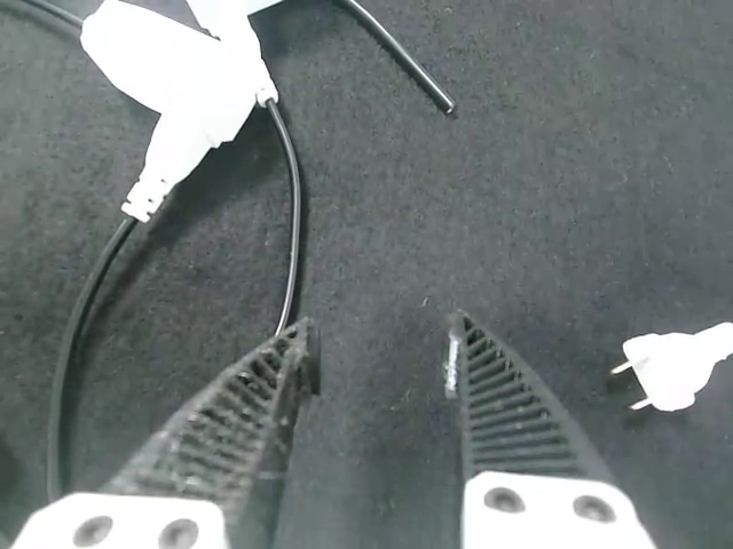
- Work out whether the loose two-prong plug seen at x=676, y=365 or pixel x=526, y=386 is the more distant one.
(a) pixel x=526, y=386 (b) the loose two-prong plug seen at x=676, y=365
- b
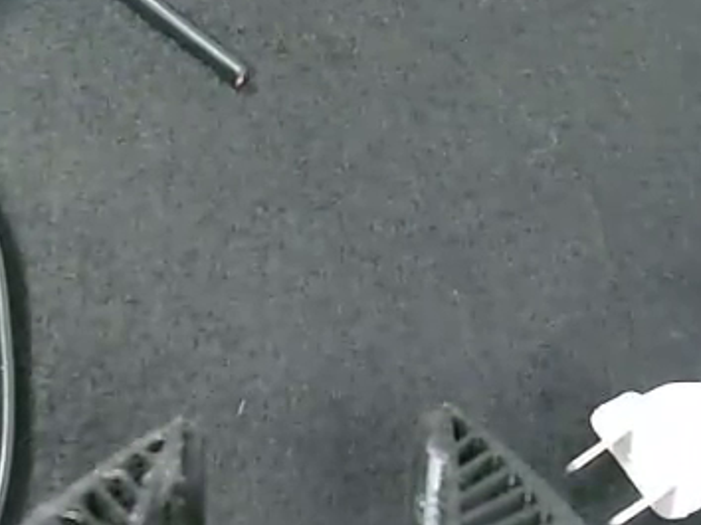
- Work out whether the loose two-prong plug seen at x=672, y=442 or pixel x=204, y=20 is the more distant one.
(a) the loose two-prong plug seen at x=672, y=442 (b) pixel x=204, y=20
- b
